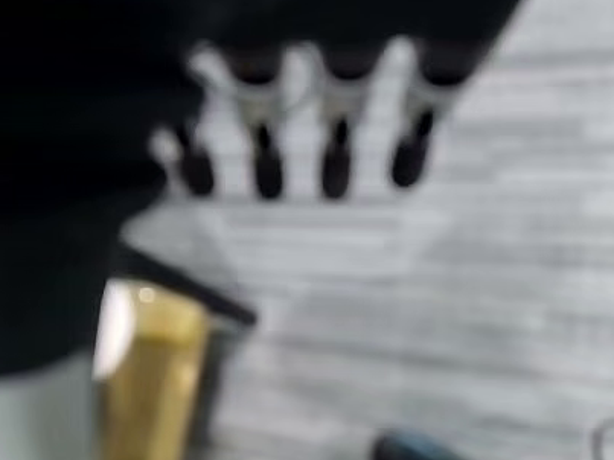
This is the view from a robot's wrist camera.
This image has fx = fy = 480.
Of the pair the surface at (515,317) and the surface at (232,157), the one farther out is the surface at (232,157).
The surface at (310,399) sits 25 in from the camera.
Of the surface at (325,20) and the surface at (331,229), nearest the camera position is the surface at (325,20).
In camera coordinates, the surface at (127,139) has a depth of 3 in.
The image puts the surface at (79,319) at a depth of 4 in.
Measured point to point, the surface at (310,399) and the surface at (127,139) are 24 in apart.
